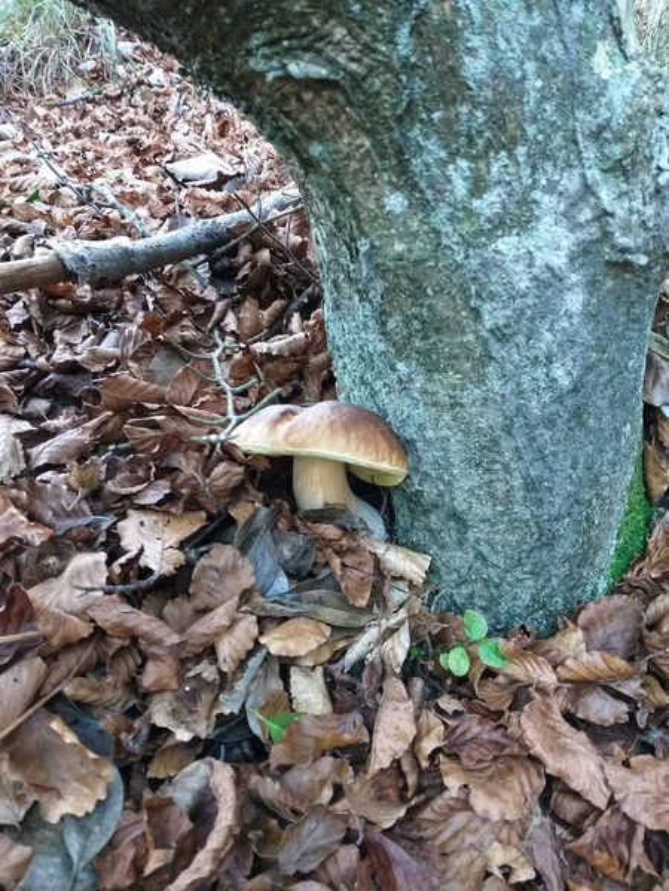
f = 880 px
Tell me the distance from the viewpoint to the mushroom cap seen at (327, 438). (in centimetres) Digits only.
Answer: 56.1
Tell me the distance from the viewpoint to the dry brown leaf seen at (458, 826). (in centimetres) Digits only.
Answer: 53.6
Tell me the distance from the viewpoint to the mushroom stem seen at (330, 490). (in centimetres) Digits only.
Answer: 62.8
Tell me the distance from the viewpoint to the small green plant seen at (473, 640). (in centimetres) Digits only.
Answer: 62.1
Tell me the distance from the viewpoint to the spot at (483, 434). (in centimetres) Digits only.
Answer: 58.2
Tell me the distance from the viewpoint to the curled dry leaf seen at (565, 752). (in centimetres) Digits only.
Answer: 56.0
